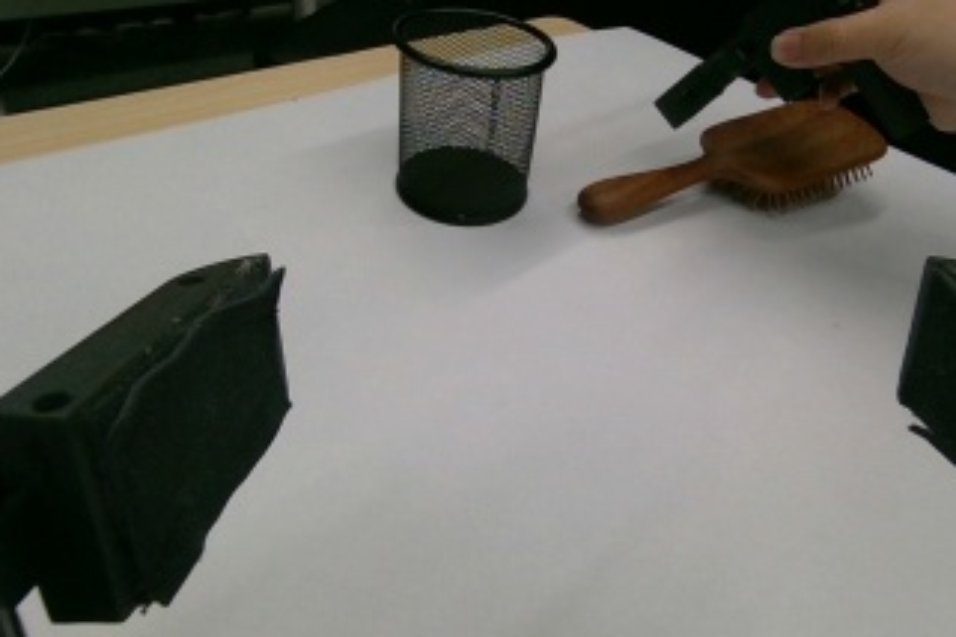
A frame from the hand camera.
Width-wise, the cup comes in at 7.5cm.
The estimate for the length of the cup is 12.7cm.
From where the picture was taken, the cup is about 36.6cm away.
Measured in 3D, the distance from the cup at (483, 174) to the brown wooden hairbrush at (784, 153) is 21.5cm.
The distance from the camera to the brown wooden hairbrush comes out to 44.4cm.
